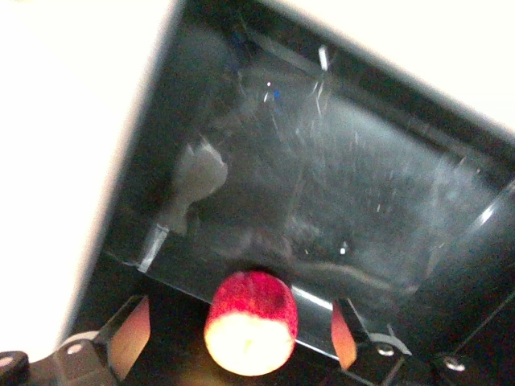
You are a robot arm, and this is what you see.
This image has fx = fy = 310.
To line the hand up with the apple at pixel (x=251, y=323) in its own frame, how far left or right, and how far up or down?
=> Right by 4 millimetres; down by 32 millimetres.
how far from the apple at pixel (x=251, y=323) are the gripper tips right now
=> 62 millimetres.
